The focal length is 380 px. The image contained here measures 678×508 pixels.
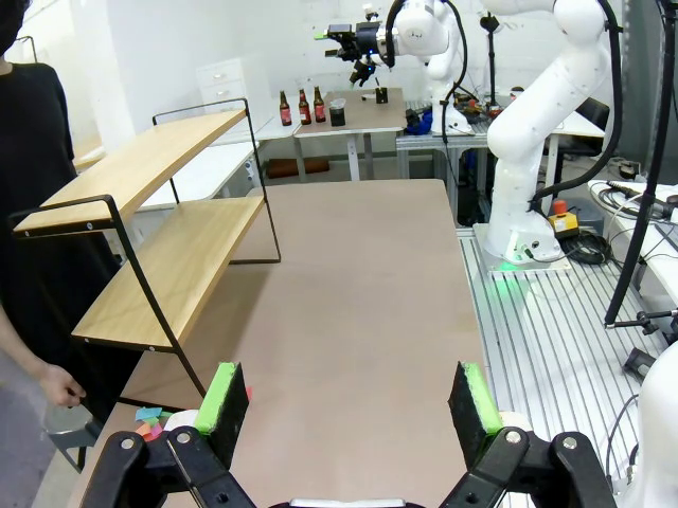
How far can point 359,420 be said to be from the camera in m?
0.501

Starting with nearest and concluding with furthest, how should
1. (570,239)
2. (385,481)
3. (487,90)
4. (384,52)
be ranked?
(385,481)
(384,52)
(570,239)
(487,90)

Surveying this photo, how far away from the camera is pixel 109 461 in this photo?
7.8 cm

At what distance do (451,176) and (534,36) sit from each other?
1910 mm

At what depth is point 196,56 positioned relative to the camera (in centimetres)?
228.3

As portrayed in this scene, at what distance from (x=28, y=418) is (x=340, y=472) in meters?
1.725

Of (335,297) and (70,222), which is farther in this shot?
(335,297)

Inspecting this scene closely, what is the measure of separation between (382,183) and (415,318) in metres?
0.573

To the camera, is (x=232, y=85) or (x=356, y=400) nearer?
(x=356, y=400)

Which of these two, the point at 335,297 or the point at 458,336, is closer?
the point at 458,336

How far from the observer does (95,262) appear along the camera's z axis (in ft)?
2.307

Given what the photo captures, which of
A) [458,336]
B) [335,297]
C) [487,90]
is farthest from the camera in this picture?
[487,90]

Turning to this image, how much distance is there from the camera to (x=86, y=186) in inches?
16.56

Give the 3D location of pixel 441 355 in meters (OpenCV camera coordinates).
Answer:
(0.153, 0.148, 0.581)

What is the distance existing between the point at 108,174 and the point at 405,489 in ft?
1.841

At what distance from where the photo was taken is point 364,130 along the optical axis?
1.921 m

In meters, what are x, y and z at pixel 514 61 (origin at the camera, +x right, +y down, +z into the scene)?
(1.500, -1.756, 2.850)

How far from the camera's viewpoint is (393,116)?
6.799ft

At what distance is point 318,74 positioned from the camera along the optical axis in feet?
10.514

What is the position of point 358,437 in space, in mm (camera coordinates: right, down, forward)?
(19, 236, 478)

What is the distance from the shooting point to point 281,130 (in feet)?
6.772

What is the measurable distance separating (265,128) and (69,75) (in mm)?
1328

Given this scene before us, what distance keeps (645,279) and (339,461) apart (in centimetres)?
89.9
